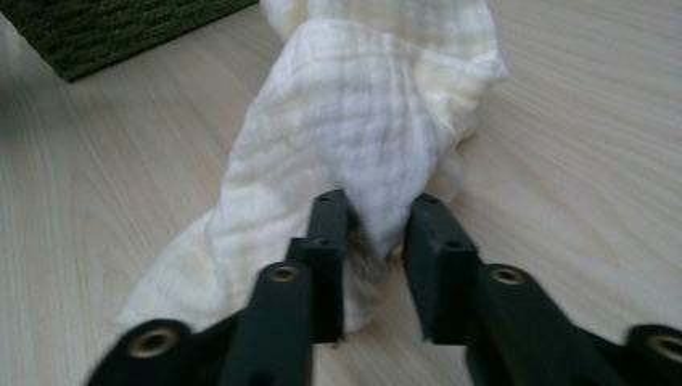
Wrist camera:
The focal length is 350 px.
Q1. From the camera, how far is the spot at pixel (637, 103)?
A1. 0.184 metres

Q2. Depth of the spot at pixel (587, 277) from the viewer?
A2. 0.134 metres

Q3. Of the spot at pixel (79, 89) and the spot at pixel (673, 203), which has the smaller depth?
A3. The spot at pixel (673, 203)

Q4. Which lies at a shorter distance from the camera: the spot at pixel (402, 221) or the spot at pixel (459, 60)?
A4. The spot at pixel (402, 221)

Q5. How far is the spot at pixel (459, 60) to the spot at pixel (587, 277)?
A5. 0.097 metres

